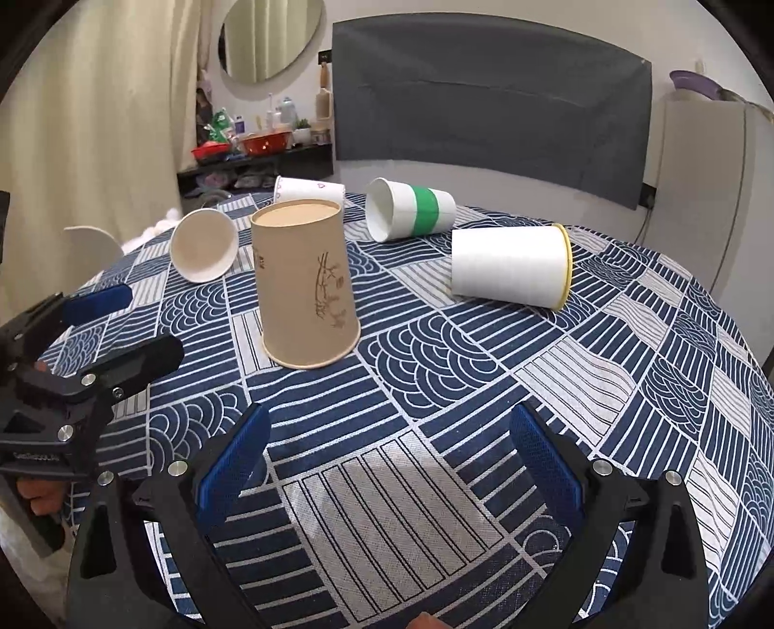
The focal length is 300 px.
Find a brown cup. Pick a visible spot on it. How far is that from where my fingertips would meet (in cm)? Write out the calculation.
Where the fingertips would meet: pixel (388, 404), depth ~ 12.9 cm
Brown cup: pixel (310, 324), depth ~ 16.1 cm
Ahead = object depth - fingertip depth = 16.1 - 12.9 = 3.2 cm
Right of the fingertips ~ -4.3 cm
Down from the fingertips ~ -3.5 cm
Straight-line distance = sqrt(ahead**2 + right**2 + down**2) = sqrt(3.2**2 + (-4.3)**2 + (-3.5)**2) = 6.4 cm
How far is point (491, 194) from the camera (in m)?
0.921
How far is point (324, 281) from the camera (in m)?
0.154
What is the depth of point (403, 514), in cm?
10.8
